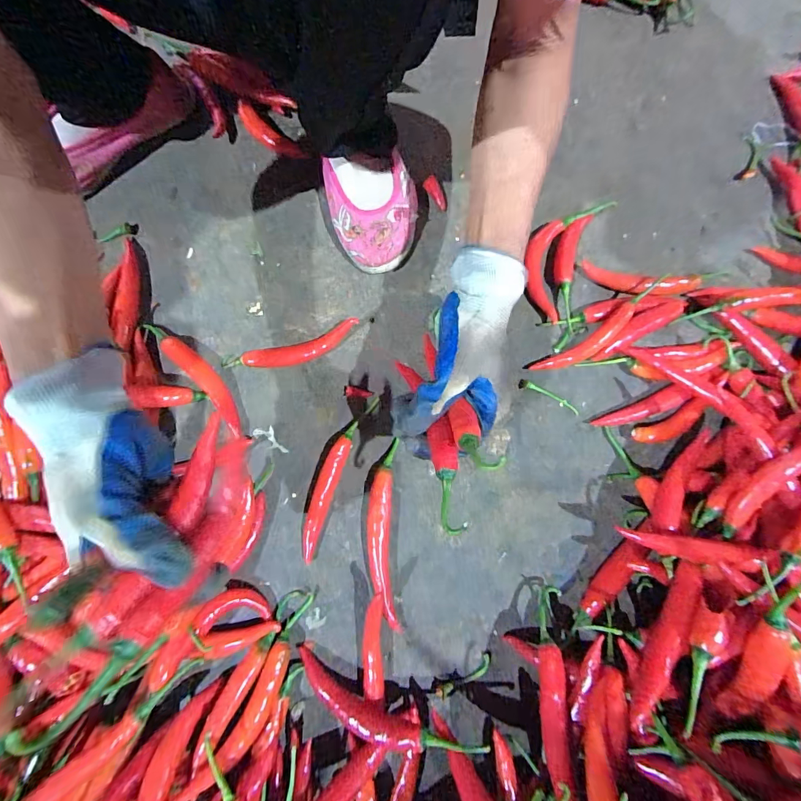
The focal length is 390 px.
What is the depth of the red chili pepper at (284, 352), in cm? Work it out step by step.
Edge pixels: (225, 366), (359, 322)
Physical span: about 14.7 cm
Span in pixels = sqrt((359 - 225)^2 + (366 - 322)^2) = 141 px
Distance = focal length * physical span / span in pixels = 390 * 14.7 / 141 = 40.7 cm
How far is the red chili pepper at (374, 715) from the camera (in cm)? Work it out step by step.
Edge pixels: (298, 648), (486, 753)
Physical span: about 17.6 cm
Span in pixels = sqrt((486 - 298)^2 + (753 - 648)^2) = 215 px
Distance = focal length * physical span / span in pixels = 390 * 17.6 / 215 = 31.9 cm
